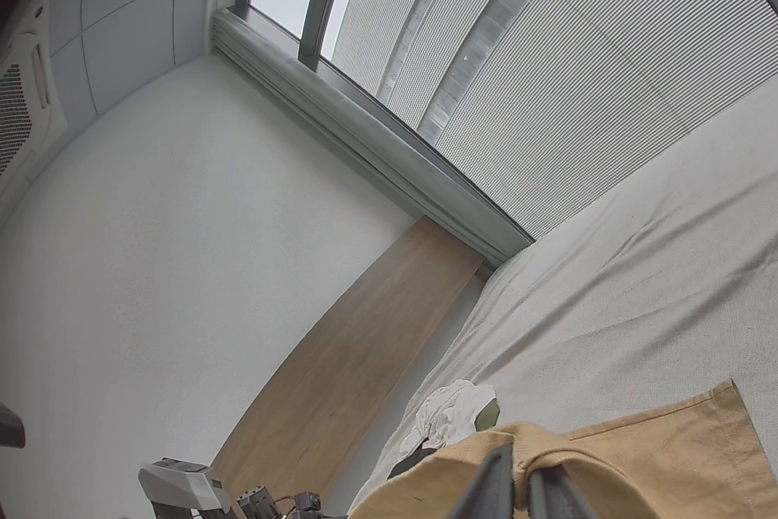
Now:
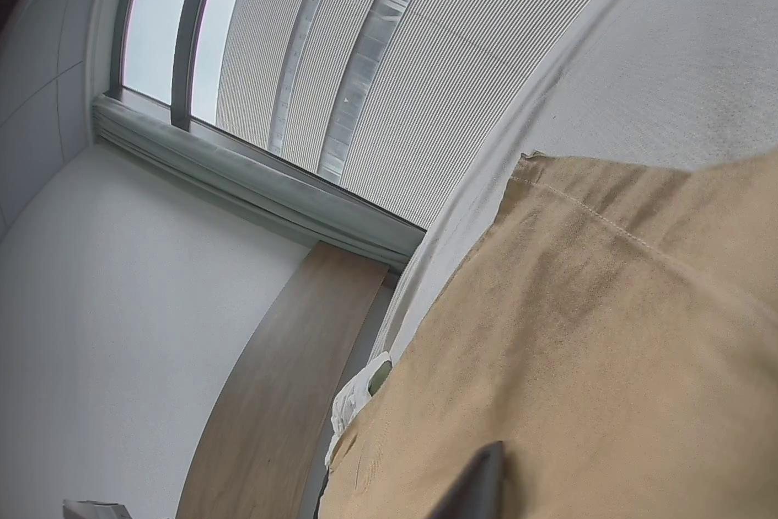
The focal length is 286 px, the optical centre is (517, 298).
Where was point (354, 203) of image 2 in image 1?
[469, 193]
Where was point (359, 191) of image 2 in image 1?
[476, 181]
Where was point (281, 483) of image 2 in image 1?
[338, 437]
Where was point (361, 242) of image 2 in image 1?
[466, 230]
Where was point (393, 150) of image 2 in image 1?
[522, 154]
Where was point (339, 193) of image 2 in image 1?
[457, 177]
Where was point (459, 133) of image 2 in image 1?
[593, 160]
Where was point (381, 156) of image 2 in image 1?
[508, 156]
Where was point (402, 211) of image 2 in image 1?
[512, 212]
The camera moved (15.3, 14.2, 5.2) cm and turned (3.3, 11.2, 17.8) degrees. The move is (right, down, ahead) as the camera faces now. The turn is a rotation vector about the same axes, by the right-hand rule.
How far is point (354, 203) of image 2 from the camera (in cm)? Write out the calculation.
Match in image 1: (469, 193)
Lens distortion: too large to triangulate
Estimated depth ≈ 114.2 cm
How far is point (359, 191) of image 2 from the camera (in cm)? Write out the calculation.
Match in image 1: (476, 181)
Lens distortion: too large to triangulate
Estimated depth ≈ 119.4 cm
